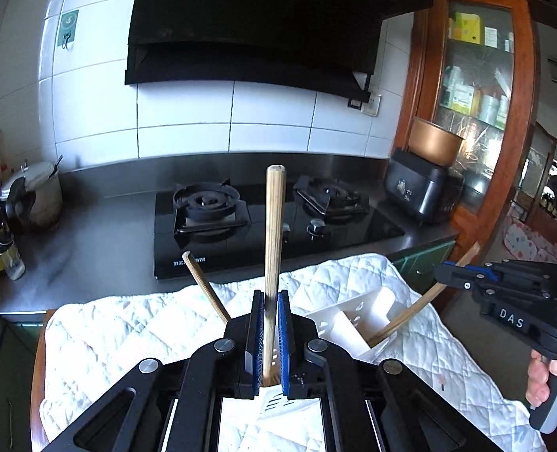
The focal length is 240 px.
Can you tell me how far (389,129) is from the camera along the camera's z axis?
1.084 metres

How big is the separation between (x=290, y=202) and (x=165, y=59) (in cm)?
62.1

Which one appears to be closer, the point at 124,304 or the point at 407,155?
the point at 124,304

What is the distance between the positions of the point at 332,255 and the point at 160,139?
0.665 metres

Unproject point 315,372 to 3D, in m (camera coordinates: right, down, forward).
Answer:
(0.012, 0.045, 0.065)

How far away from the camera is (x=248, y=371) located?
0.208 ft

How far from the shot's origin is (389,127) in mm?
1078

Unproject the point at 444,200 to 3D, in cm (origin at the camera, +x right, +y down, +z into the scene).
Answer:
(62.9, -10.3, 76.6)

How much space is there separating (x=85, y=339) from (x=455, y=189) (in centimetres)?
115.7

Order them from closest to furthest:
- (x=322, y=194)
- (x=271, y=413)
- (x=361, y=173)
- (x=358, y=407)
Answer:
(x=358, y=407) < (x=271, y=413) < (x=322, y=194) < (x=361, y=173)

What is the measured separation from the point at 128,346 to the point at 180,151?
0.676 meters

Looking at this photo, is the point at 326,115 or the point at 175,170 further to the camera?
the point at 326,115

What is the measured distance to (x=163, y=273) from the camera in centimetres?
46.2

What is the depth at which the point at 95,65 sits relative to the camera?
48.0 cm

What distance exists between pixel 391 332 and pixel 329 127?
894mm

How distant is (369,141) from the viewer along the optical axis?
1.081 metres

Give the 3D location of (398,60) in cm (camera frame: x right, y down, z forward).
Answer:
(59.3, -81.6, 88.5)

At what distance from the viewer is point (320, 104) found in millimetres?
890

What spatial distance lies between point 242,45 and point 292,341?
81.4 cm

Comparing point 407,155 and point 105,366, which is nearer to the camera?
point 105,366

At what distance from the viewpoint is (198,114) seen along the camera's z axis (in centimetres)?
73.8

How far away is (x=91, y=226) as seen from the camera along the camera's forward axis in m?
0.553

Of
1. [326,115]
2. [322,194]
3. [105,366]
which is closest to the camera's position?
[105,366]
